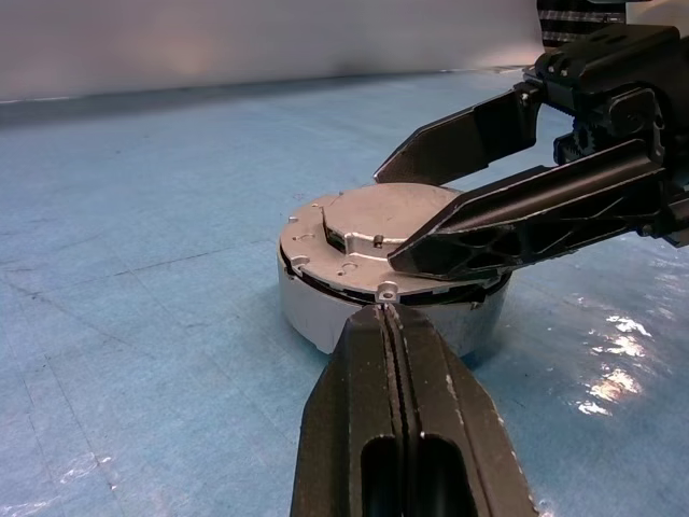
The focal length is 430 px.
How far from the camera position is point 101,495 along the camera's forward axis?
0.373 ft

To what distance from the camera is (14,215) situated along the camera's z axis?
25.5 centimetres

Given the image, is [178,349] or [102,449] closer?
[102,449]

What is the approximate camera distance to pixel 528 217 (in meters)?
0.108

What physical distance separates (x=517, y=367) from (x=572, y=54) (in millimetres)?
114

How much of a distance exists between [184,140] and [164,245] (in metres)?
0.205

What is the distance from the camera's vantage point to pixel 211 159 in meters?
0.351

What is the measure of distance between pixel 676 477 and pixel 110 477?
17.0 centimetres

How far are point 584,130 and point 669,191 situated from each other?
0.034 m

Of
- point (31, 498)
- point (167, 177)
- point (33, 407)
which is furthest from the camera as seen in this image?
point (167, 177)

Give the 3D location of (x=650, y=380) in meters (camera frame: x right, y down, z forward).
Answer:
(0.119, 0.046, 0.161)

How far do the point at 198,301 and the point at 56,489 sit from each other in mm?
90

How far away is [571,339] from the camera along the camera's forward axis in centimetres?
17.8

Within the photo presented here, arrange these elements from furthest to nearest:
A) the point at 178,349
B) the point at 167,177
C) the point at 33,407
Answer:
the point at 167,177 > the point at 178,349 > the point at 33,407

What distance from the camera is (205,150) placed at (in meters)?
0.375

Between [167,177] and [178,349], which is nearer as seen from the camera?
[178,349]

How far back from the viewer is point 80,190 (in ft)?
0.963

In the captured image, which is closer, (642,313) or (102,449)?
(102,449)

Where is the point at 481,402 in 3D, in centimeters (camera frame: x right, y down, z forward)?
(2.1, 2.2, 6.6)

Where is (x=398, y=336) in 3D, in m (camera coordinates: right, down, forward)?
(0.010, 0.014, 0.079)

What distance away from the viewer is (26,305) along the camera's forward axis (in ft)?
0.593

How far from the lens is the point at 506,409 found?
0.146 meters

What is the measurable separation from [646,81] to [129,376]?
192 mm
